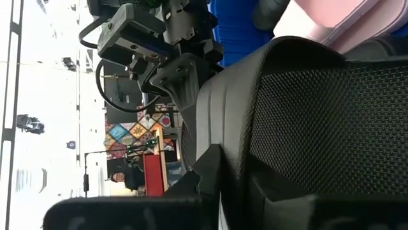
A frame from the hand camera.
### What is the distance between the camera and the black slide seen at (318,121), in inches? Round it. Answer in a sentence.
The estimated depth of the black slide seen at (318,121) from the camera is 5 inches.

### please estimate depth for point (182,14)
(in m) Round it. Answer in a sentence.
The camera sees point (182,14) at a depth of 0.20 meters.

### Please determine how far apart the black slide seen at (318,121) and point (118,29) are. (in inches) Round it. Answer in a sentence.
As the crow flies, the black slide seen at (318,121) to point (118,29) is 6 inches.

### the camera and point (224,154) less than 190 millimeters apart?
Yes.

